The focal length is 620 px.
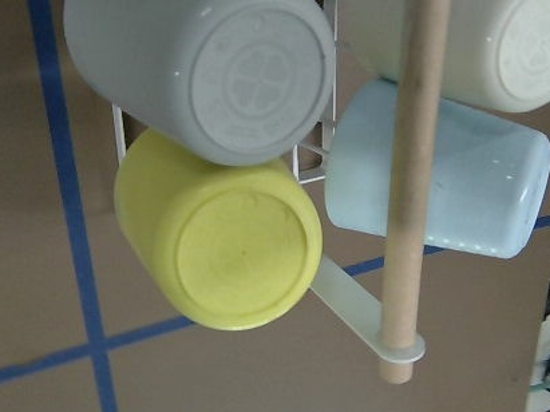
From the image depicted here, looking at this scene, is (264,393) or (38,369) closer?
(38,369)

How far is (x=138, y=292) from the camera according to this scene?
38.4 cm

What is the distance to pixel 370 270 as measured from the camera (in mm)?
465

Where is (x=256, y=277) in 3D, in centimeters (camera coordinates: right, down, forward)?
(-0.6, 2.4, 20.7)

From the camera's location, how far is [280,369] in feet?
1.52

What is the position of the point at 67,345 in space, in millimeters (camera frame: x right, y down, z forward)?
(-125, 84, 377)

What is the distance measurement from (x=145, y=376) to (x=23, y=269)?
0.379ft

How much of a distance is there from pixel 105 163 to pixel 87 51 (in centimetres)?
13.9

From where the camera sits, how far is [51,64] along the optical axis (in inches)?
12.08

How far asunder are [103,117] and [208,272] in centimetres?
16.1

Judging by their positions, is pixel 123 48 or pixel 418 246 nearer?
pixel 123 48

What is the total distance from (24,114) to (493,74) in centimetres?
22.4

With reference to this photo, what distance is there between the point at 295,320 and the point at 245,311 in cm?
24.9

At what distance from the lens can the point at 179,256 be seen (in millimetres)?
196

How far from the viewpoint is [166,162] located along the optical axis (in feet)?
0.68

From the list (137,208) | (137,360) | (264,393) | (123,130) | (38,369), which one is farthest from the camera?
(264,393)

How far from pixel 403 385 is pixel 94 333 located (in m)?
0.28

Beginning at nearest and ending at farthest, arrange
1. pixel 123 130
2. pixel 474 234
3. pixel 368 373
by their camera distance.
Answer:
pixel 474 234 → pixel 123 130 → pixel 368 373

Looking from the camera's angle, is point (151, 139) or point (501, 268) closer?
point (151, 139)

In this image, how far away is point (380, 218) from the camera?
0.904 ft

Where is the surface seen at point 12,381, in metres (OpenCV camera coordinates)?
(-0.155, 0.104, 0.371)

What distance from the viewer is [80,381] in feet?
1.29

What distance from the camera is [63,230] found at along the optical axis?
1.135 ft
